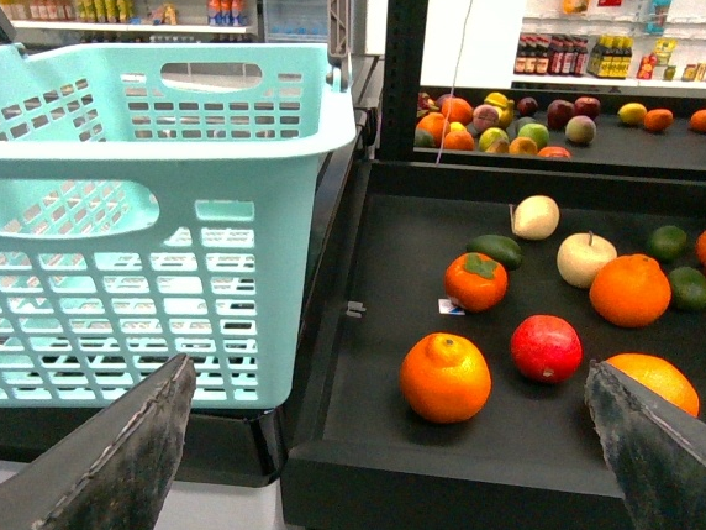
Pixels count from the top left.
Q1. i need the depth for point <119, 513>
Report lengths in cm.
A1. 7.3 cm

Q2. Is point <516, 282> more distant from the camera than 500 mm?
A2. yes

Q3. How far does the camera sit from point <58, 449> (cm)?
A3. 6.9 cm

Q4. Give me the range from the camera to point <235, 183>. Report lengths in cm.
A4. 21.6 cm

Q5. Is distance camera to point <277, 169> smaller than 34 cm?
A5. yes

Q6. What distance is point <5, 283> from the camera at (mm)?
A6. 254 mm

